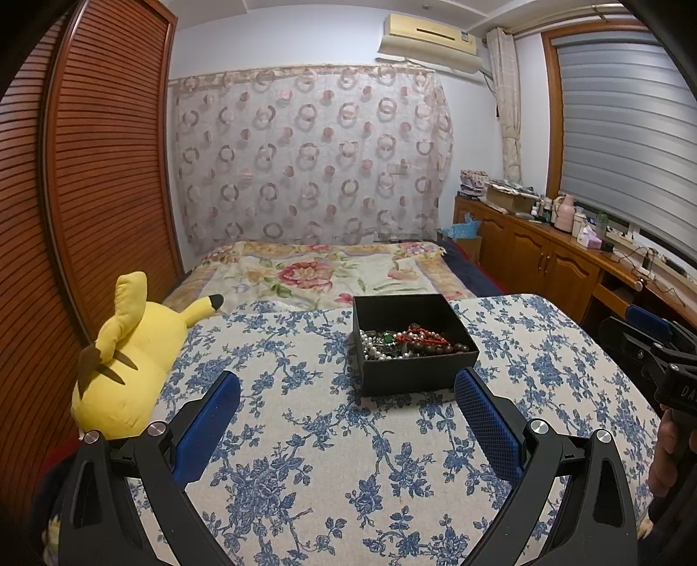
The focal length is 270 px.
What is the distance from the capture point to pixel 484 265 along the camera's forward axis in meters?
1.883

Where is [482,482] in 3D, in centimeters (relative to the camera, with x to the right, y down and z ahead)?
(12.5, 17.2, 18.0)

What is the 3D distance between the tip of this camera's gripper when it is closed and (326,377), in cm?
19.1

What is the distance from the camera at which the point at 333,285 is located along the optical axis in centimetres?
112.7

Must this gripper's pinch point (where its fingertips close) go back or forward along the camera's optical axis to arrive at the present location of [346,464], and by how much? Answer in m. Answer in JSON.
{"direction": "forward", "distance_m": 0.080}

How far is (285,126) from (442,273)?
1588 millimetres

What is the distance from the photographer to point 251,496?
175 mm

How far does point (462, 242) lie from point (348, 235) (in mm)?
936

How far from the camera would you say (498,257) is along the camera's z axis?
1705mm

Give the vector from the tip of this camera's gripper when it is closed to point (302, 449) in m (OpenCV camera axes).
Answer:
(-0.044, 0.111, 0.093)

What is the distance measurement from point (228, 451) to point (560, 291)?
1.619 metres

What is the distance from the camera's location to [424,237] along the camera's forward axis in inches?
89.38

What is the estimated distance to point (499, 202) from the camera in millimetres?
1643

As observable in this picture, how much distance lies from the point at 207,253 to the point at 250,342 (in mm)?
2071

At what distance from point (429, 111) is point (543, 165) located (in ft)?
3.371

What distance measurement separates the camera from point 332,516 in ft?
0.540

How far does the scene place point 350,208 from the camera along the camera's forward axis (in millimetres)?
2117

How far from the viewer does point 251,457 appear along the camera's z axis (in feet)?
0.690

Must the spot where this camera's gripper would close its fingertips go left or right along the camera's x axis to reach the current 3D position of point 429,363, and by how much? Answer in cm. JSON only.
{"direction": "right", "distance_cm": 8.3}

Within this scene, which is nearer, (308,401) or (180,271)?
(308,401)

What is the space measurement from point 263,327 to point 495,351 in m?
0.347

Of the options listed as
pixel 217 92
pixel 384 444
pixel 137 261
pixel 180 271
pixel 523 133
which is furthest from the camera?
pixel 523 133

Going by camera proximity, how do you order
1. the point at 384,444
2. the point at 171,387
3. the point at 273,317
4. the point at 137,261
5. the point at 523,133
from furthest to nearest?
the point at 523,133 → the point at 137,261 → the point at 273,317 → the point at 171,387 → the point at 384,444

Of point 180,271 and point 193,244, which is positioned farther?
point 193,244

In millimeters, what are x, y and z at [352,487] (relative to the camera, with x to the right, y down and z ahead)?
(3, 166, 190)

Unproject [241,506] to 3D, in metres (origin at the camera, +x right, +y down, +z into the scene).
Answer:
(-0.092, 0.181, 0.163)

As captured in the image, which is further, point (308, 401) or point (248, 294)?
point (248, 294)
